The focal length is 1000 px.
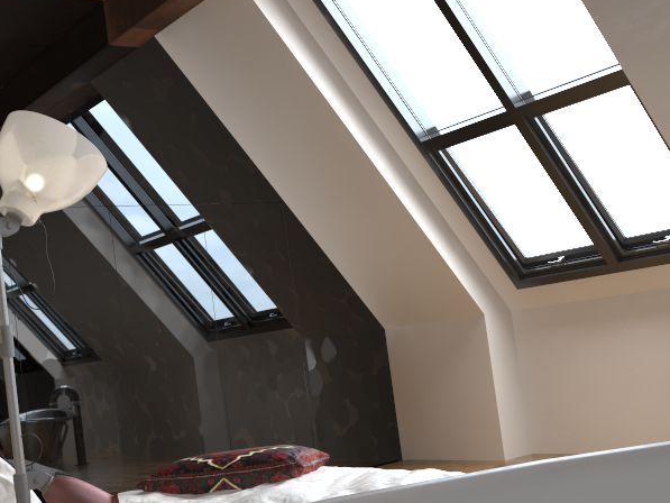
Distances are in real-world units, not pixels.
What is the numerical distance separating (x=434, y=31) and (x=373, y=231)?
64.6 inches

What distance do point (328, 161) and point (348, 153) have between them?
226 mm

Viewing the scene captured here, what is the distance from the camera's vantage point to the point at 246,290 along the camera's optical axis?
274 inches

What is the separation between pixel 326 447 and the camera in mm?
7132

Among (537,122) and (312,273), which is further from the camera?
(312,273)

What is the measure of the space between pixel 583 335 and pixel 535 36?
209 centimetres

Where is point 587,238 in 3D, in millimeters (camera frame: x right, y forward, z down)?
(1571, 6113, -81)

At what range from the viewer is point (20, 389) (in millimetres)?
5951

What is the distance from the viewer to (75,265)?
247 inches

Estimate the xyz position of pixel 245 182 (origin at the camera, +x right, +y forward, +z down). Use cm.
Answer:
(-63, 708, -49)

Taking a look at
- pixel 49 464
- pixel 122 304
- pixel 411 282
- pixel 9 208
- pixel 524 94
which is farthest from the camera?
pixel 411 282

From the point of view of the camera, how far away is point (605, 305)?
6235 millimetres

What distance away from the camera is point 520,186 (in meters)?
6.15

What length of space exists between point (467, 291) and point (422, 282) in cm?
37

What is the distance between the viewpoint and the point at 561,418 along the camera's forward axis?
657cm

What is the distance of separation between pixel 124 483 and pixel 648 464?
20.7ft

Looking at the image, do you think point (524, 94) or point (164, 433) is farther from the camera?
point (164, 433)

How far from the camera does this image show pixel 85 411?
6.16 meters

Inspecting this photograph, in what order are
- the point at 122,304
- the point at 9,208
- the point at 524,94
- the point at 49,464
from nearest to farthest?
the point at 9,208
the point at 524,94
the point at 49,464
the point at 122,304

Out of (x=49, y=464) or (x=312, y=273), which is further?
(x=312, y=273)

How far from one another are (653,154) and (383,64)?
5.72 ft

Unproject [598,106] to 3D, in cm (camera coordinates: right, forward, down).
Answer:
(144, 536, -79)

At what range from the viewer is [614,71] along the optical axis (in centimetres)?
506
